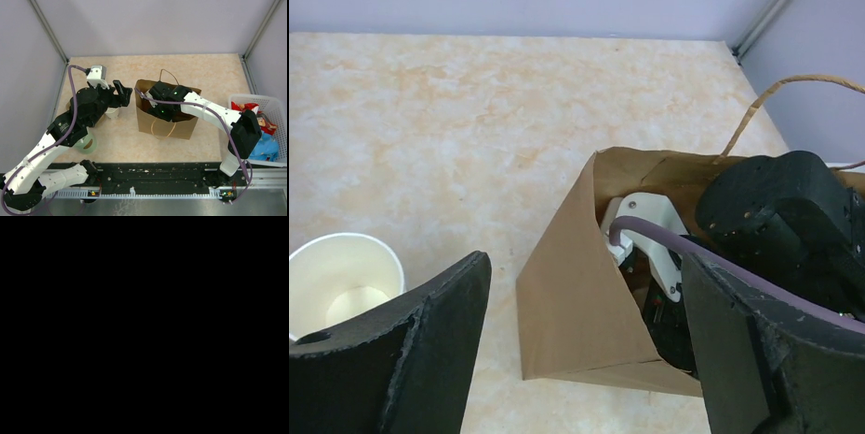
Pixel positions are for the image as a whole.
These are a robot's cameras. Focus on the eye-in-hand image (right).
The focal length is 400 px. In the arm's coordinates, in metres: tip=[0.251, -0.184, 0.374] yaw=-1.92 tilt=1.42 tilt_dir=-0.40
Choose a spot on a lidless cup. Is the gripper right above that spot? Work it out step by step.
Lidless cup: at (337, 279)
Going straight down, the gripper lands at: (484, 387)
Offset right in the picture ≈ -0.151 m
Offset up in the picture ≈ 0.072 m
Picture right, in the arm's axes = (cos(yaw), sin(yaw)) = (cos(-1.92), sin(-1.92)) = (-0.342, -0.940)
Picture up, in the arm's axes = (-sin(yaw), cos(yaw)) = (0.940, -0.342)
Move = offset right × picture right + offset up × picture up = -0.151 × (-0.342, -0.940) + 0.072 × (0.940, -0.342) = (0.119, 0.117) m
New position = tip + move = (0.251, -0.184) + (0.119, 0.117) = (0.370, -0.067) m
Distance to move = √(0.119² + 0.117²) = 0.167 m
Lined up (within 0.02 m)? 0.167 ≥ 0.02, so no
